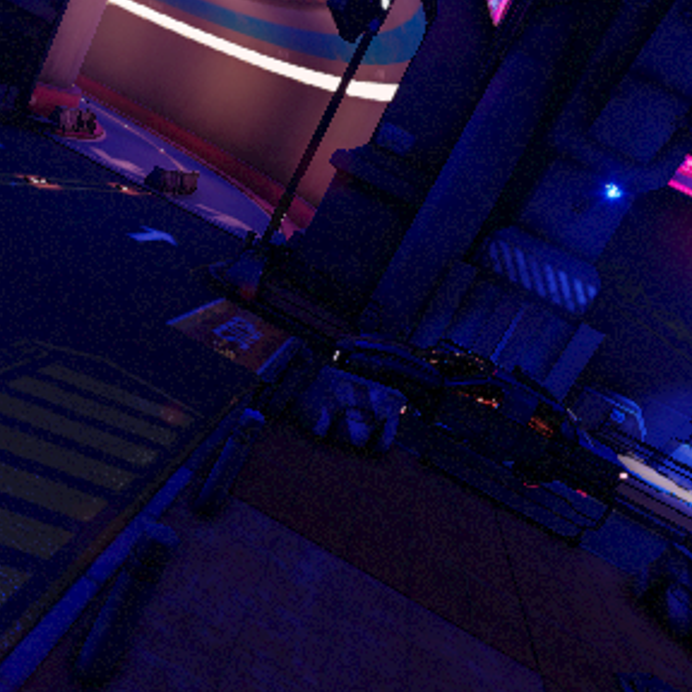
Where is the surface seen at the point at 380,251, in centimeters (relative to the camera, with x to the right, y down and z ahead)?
(82, -274, 2260)

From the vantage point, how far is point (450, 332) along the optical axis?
20.6 meters

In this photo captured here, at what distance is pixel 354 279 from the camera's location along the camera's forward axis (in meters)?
22.8

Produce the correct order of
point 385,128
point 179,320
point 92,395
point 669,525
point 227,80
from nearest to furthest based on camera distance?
1. point 92,395
2. point 179,320
3. point 669,525
4. point 385,128
5. point 227,80

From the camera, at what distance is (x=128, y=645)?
4.90m

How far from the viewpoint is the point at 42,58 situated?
27454mm

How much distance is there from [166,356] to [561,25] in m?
15.8

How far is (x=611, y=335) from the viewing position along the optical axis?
78.7 ft

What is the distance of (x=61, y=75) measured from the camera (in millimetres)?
32281

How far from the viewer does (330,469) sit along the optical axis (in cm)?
991

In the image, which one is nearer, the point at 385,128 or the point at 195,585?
the point at 195,585

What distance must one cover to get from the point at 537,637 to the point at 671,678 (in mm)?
2058

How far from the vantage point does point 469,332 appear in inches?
809

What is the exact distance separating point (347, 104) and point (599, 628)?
127ft

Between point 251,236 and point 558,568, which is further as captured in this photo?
point 251,236

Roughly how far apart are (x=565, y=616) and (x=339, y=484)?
2.99 m

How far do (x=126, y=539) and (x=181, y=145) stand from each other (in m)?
55.7

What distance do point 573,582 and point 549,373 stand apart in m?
10.1

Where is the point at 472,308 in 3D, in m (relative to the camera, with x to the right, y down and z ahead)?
(3.02, -0.96, 20.44)

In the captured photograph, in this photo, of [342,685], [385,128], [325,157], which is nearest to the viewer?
[342,685]

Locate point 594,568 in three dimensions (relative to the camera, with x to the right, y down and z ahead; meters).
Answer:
(3.47, 3.22, 11.94)

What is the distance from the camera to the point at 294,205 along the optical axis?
4399 cm

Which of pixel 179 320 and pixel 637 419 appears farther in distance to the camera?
pixel 637 419
